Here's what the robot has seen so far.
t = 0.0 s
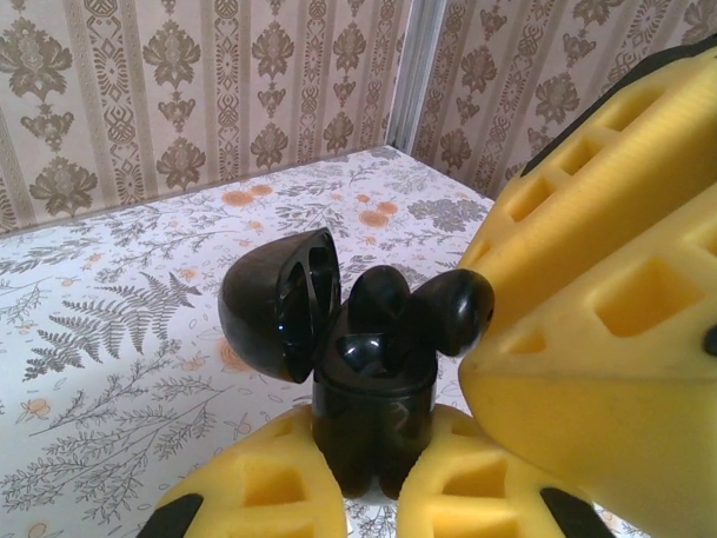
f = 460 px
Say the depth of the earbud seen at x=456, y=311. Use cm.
~7.4 centimeters
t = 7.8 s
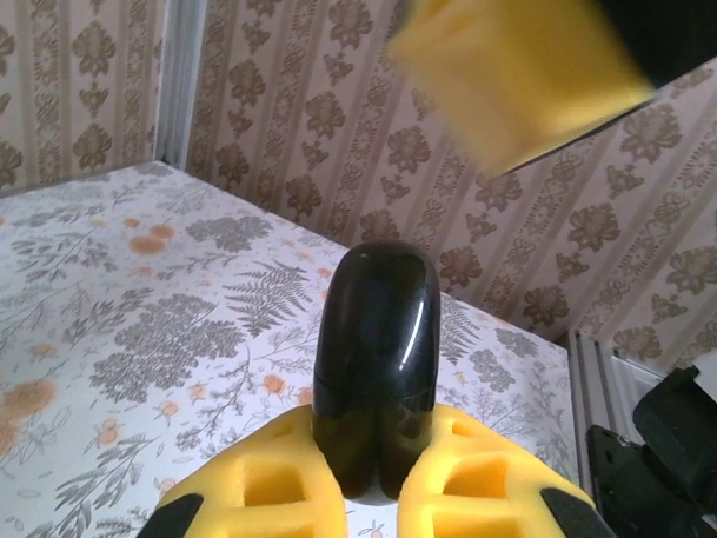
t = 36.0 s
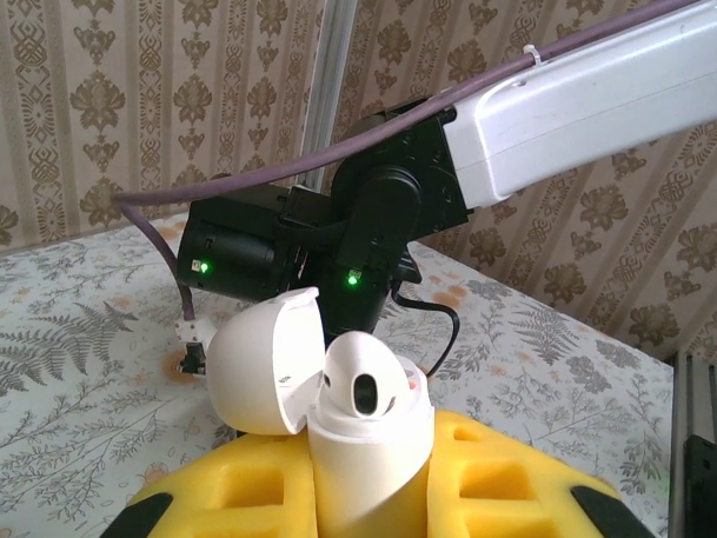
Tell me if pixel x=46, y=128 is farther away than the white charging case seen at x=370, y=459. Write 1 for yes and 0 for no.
1
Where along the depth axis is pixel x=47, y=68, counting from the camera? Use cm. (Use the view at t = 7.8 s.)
~56.5 centimeters
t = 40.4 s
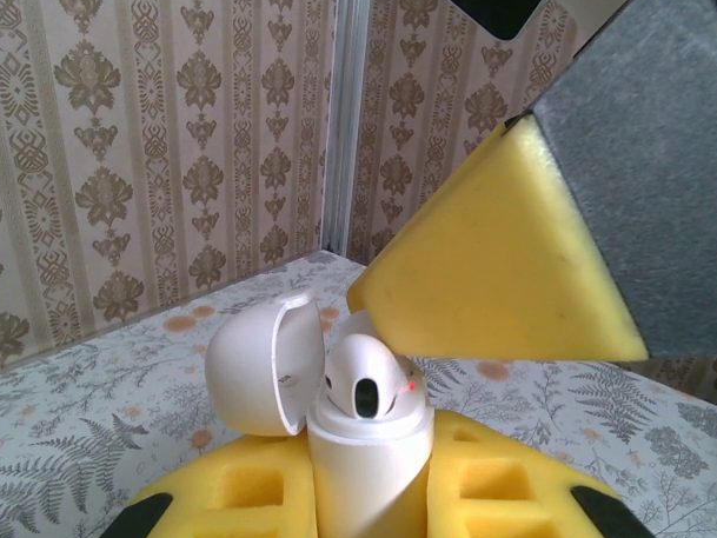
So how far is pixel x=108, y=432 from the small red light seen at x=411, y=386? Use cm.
~45.1 centimeters
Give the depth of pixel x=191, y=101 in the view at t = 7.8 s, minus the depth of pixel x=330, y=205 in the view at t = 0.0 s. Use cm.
13.8 centimeters
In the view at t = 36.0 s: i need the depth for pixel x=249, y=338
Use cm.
~7.0 centimeters
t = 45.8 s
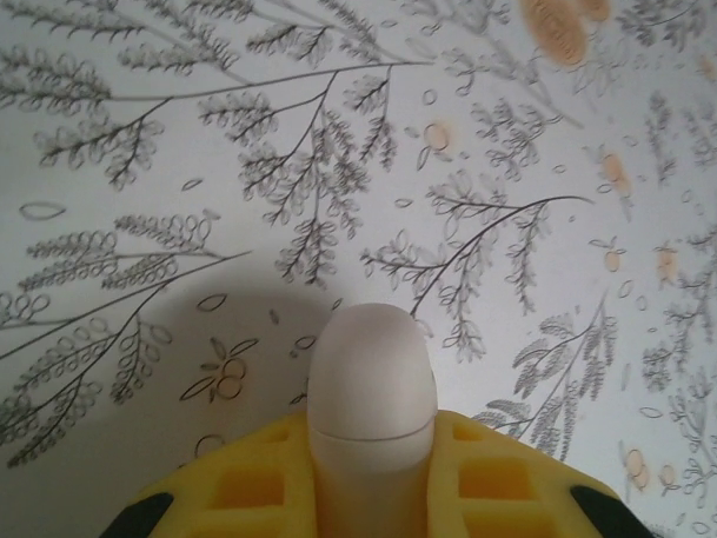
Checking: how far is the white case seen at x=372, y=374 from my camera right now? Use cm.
~6.7 centimeters
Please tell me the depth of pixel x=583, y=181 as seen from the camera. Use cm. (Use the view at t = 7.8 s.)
~61.0 centimeters
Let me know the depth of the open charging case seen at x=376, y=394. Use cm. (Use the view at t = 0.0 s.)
~6.6 centimeters
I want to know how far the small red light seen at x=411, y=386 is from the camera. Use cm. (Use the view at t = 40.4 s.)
~7.4 centimeters
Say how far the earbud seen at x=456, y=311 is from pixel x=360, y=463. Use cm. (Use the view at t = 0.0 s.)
~2.8 centimeters
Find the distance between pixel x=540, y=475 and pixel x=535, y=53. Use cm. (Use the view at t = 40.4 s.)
~68.7 centimeters
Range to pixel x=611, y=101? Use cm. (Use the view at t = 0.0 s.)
~9.0 centimeters
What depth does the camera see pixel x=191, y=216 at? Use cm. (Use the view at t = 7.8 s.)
~63.9 centimeters
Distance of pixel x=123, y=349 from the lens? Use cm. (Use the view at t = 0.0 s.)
~38.4 centimeters
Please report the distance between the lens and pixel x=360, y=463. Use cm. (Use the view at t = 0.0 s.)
~7.1 centimeters
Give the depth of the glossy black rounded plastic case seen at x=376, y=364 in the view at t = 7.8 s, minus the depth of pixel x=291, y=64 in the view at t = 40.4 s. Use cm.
-65.4 centimeters
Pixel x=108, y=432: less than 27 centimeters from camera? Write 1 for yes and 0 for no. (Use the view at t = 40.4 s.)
0
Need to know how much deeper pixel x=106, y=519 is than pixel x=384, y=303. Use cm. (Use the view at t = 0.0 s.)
~19.0 centimeters
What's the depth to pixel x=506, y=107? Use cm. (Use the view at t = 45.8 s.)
~16.5 centimeters
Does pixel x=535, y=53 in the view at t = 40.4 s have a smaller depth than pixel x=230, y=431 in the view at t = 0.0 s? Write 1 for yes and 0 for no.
0
